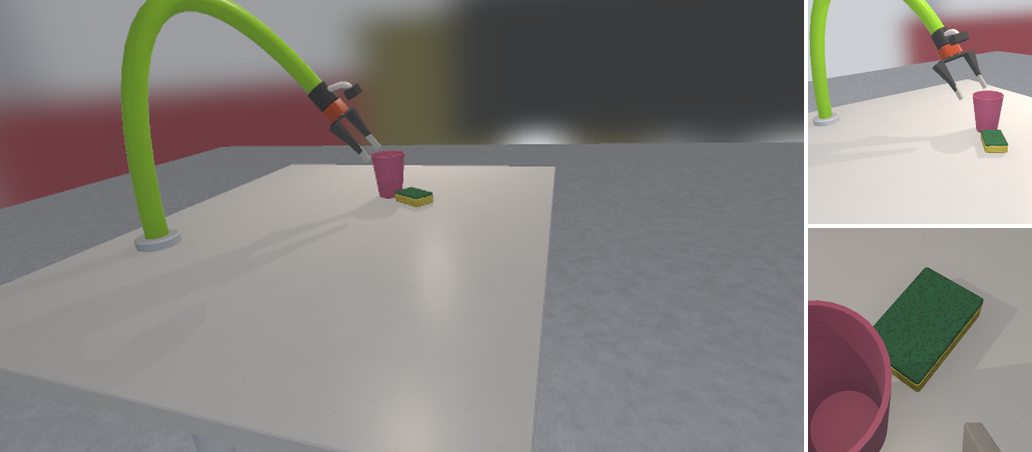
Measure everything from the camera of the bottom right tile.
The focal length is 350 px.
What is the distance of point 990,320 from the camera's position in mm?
299

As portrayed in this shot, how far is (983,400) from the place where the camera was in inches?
10.63

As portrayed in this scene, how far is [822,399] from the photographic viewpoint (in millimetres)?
264

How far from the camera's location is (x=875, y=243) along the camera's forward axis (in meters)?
0.338

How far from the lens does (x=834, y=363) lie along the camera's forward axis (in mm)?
231

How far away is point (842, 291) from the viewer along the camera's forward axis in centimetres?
31.5

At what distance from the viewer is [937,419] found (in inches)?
10.39

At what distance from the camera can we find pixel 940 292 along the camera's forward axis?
28.1cm

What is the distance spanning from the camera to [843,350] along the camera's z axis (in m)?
0.214
